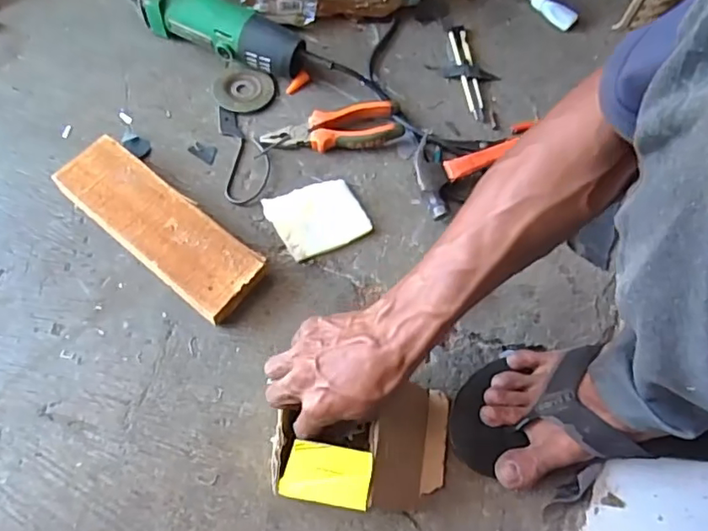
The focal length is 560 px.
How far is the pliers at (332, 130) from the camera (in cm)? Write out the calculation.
Edges: (258, 142), (402, 119)
Actual size across the line of sight ≈ 17.0 cm
Size in the image = √((402 - 258)² + (142 - 119)²) = 146 px
Depth = focal length · actual size / size in the image = 560 · 17.0 / 146 = 65.2 cm
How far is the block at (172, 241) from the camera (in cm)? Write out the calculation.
Edges: (79, 154), (245, 297)
Actual size across the line of sight ≈ 23.2 cm
Size in the image = √((245 - 79)² + (297 - 154)²) = 219 px
Depth = focal length · actual size / size in the image = 560 · 23.2 / 219 = 59.3 cm
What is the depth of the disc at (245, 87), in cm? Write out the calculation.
Edges: (214, 90), (276, 90)
Actual size across the line of sight ≈ 7.6 cm
Size in the image = 276 - 214 = 62 px
Depth = focal length · actual size / size in the image = 560 · 7.6 / 62 = 68.6 cm
